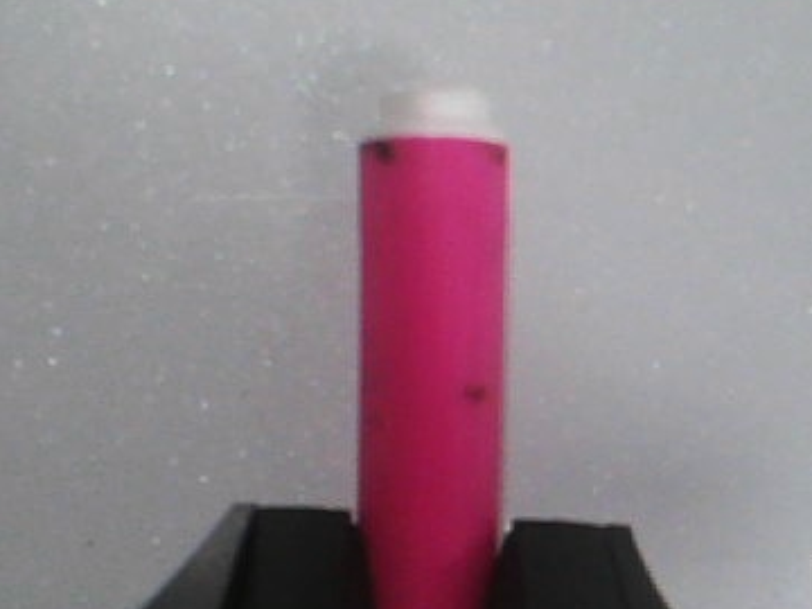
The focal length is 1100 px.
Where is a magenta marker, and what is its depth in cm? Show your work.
Pixel: (434, 168)
Endpoints: (359, 517), (499, 518)
Span in pixels = sqrt((499 - 359)^2 + (518 - 517)^2) = 140 px
Real span ≈ 1.4 cm
Depth = focal length * real span / span in pixels = 1100 * 1.4 / 140 = 11.0 cm
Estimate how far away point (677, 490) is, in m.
0.125
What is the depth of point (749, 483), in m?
0.125
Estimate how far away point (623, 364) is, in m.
0.123
